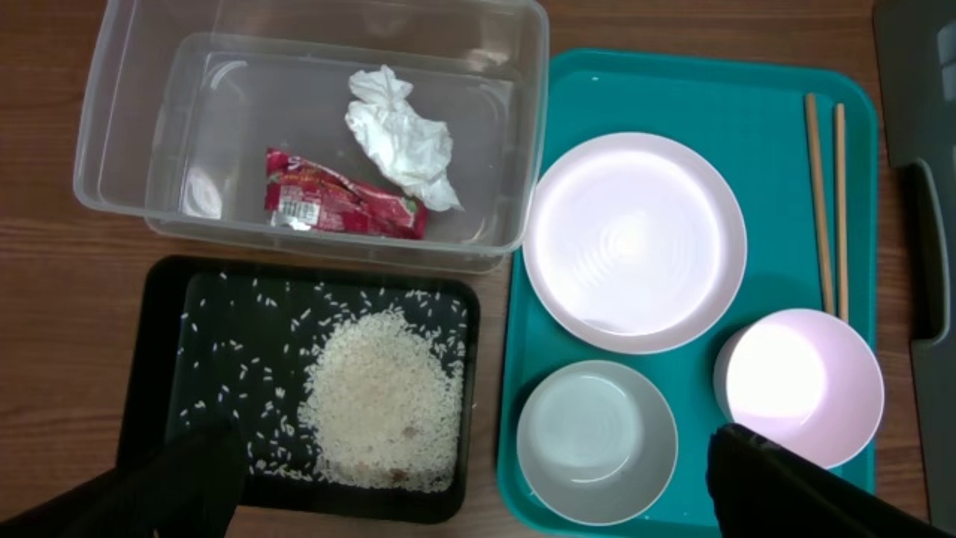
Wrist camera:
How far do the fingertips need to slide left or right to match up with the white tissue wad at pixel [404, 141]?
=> 6.0 centimeters left
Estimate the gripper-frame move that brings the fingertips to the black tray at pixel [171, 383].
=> 26.2 centimeters left; 19.3 centimeters down; 25.4 centimeters forward
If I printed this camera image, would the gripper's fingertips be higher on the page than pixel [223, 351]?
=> no
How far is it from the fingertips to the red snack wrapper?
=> 33.9 centimeters
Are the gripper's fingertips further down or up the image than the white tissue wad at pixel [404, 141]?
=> down
